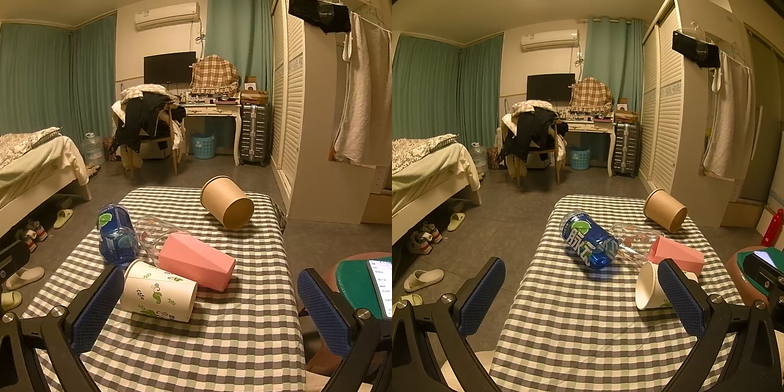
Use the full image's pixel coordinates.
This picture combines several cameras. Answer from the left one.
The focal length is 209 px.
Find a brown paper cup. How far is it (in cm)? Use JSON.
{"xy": [229, 203], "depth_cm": 38.4}
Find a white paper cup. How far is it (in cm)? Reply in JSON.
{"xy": [157, 297], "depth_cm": 21.4}
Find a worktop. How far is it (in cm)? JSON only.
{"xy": [211, 352], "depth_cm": 19.9}
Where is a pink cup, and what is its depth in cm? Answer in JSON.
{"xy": [197, 262], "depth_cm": 26.7}
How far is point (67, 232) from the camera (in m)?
1.228
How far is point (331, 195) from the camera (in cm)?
124.5
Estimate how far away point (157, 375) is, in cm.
16.9
